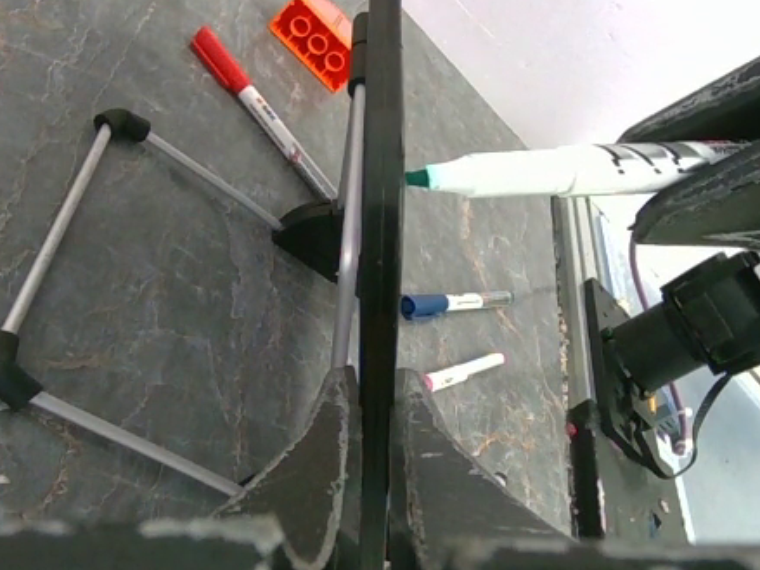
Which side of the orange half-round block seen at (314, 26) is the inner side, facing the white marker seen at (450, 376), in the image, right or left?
Right
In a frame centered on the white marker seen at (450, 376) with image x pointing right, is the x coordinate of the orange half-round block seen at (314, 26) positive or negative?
Negative
